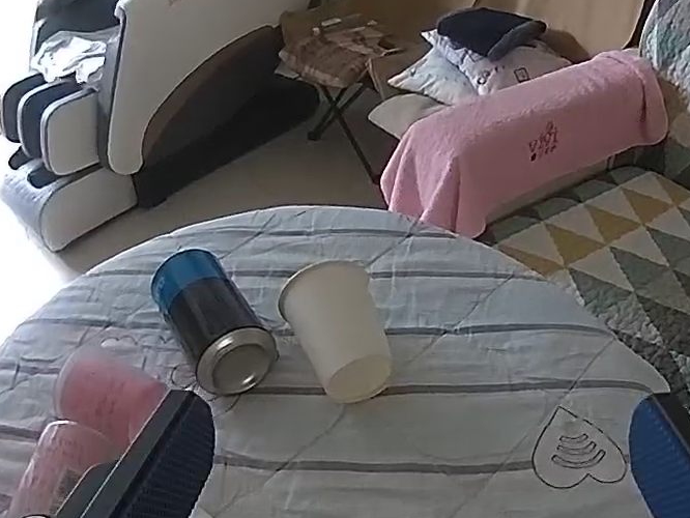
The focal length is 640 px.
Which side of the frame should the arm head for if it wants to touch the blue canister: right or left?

left

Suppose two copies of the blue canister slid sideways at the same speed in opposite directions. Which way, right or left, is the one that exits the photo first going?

left

